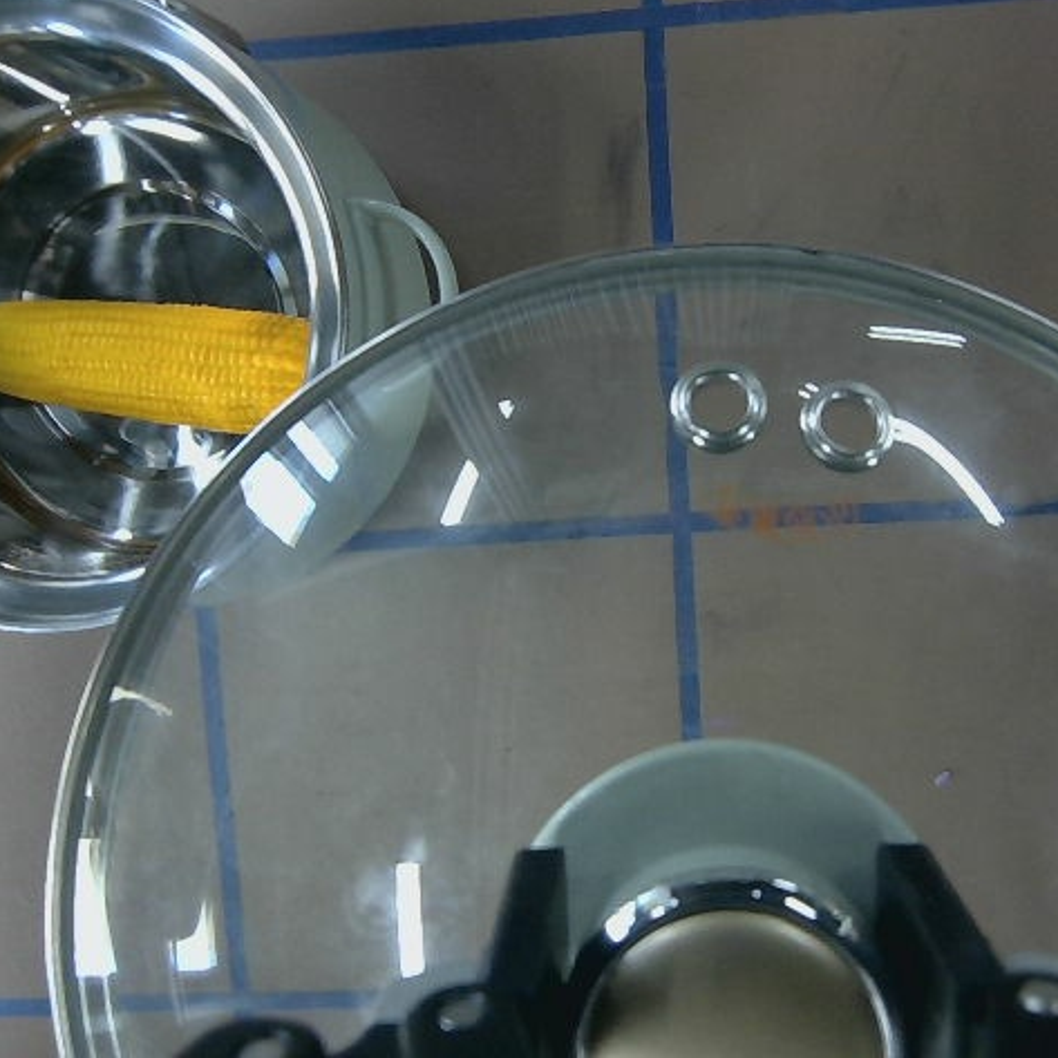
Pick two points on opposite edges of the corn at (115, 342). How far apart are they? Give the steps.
Physical span ≈ 4.7 cm
Edges: (108, 413), (119, 302)
Apparent span = √((119 − 108)² + (413 − 302)²) = 112 px
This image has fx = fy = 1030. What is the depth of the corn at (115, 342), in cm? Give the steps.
Depth = focal length × physical span / apparent span = 1030 × 4.7 / 112 = 43.2 cm
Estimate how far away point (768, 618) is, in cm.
48.3
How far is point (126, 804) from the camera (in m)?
0.207
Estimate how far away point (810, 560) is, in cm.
47.9
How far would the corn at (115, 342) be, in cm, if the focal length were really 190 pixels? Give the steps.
Depth = focal length × physical span / apparent span = 190 × 4.7 / 112 = 8.0 cm
